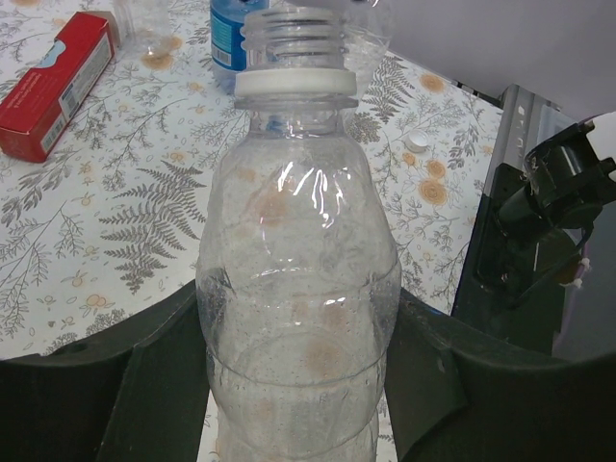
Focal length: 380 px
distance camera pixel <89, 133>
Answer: 42.6 centimetres
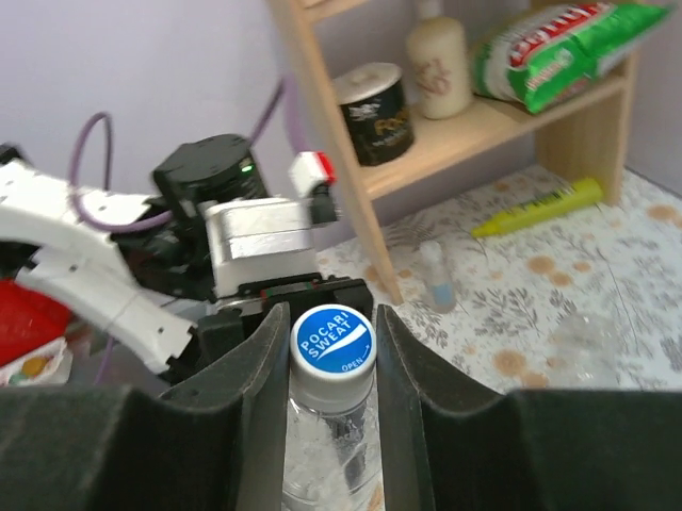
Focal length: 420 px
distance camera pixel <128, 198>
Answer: 36.2 centimetres
